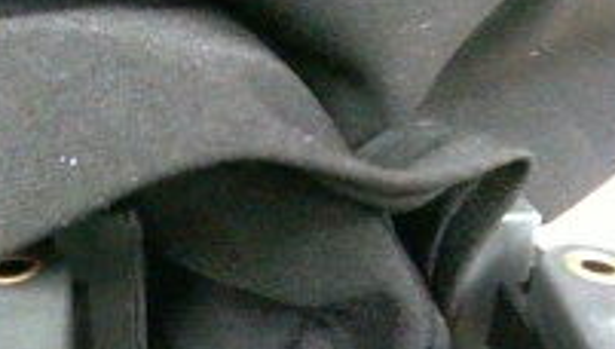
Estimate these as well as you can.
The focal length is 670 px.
The surface at column 429, row 218 appears at a camera distance of 8.5cm.
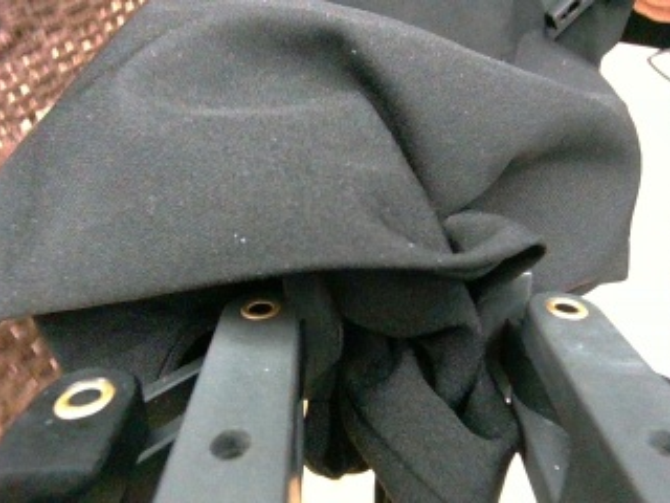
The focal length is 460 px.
The surface at column 428, row 130 appears at a camera distance of 9.1cm.
